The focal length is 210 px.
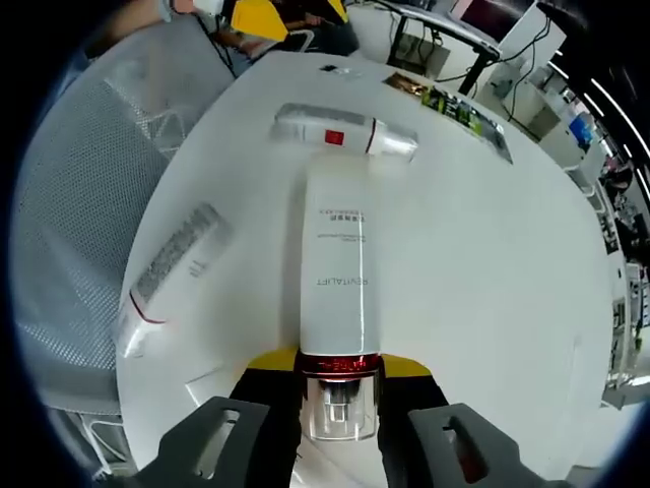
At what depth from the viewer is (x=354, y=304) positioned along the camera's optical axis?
9.6 centimetres

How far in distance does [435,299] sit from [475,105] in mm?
388

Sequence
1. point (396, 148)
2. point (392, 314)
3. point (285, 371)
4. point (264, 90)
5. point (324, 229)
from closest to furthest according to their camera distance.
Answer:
point (285, 371) < point (324, 229) < point (392, 314) < point (396, 148) < point (264, 90)

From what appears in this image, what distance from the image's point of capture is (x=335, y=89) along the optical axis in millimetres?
204

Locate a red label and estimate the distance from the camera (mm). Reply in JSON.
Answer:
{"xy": [340, 134], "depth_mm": 155}

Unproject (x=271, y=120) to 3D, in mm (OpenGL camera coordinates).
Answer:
(-66, 131, -174)

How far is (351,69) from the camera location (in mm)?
233

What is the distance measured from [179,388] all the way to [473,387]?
225mm

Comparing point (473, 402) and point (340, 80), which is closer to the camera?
point (473, 402)

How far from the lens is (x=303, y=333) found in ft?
0.309

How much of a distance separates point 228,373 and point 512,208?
1.037 feet

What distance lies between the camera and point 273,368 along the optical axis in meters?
0.078

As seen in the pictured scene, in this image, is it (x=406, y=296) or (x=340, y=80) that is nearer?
(x=406, y=296)

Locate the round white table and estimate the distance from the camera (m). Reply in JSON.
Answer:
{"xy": [488, 265], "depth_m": 0.159}

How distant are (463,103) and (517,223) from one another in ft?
0.762

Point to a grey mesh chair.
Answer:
(72,154)

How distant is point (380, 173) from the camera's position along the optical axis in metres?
0.168

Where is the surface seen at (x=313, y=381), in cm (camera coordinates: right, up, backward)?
(-1.2, -6.0, -8.8)

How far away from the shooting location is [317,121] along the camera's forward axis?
149 mm

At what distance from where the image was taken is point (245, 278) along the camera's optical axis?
0.128 metres
